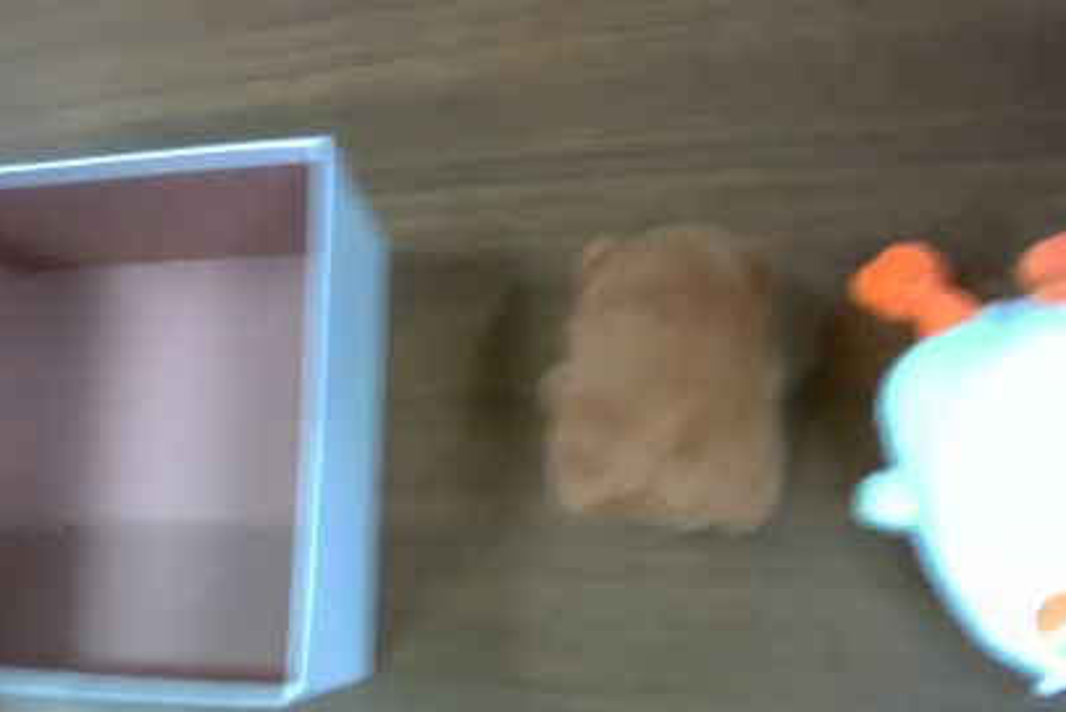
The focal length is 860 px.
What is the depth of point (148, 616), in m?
0.374
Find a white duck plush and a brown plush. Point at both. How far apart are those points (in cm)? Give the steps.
White duck plush: at (1030, 429), depth ≈ 26.3 cm
Brown plush: at (662, 384), depth ≈ 26.8 cm
Gap across the image ≈ 11.5 cm
Depth gap = 26.8 − 26.3 = 0.5 cm
Distance = √(gap across the image² + depth gap²) = √(11.5² + 0.5²) = 11.5 cm
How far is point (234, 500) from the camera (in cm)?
37.5
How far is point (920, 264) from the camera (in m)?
0.318
